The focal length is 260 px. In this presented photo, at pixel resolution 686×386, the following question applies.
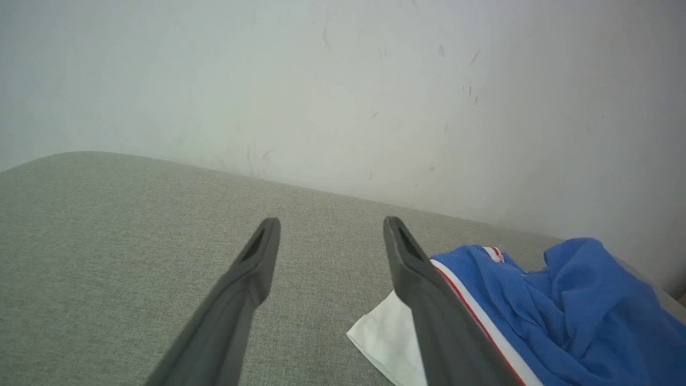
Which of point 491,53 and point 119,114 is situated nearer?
point 491,53

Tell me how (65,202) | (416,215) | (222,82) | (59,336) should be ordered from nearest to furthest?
(59,336) → (65,202) → (416,215) → (222,82)

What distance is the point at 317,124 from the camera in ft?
1.734

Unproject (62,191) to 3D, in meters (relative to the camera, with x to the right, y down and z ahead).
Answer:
(-0.328, 0.007, 0.298)

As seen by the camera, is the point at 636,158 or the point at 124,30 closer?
the point at 124,30

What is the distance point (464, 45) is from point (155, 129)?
0.612m

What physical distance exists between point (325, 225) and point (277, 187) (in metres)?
0.119

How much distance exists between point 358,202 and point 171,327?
0.986 ft

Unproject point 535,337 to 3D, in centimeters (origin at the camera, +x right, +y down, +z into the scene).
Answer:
(15.2, 11.9, 20.1)

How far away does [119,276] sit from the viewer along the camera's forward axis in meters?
0.211

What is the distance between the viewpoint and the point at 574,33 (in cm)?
45.1

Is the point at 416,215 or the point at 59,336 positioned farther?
the point at 416,215

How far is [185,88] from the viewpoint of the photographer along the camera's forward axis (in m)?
0.496

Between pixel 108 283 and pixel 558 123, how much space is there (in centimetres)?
72.8

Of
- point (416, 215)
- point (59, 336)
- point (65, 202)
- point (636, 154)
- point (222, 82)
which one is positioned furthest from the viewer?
point (636, 154)

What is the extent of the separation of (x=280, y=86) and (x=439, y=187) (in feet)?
1.296

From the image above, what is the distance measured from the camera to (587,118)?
0.516m

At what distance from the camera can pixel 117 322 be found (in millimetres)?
181

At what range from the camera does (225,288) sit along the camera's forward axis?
71mm

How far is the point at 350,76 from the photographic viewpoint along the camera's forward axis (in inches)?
19.19

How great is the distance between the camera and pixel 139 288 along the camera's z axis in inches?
8.13

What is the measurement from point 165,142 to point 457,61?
0.594 m

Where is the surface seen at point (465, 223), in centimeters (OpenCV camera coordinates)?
(21.4, 6.6, 45.5)
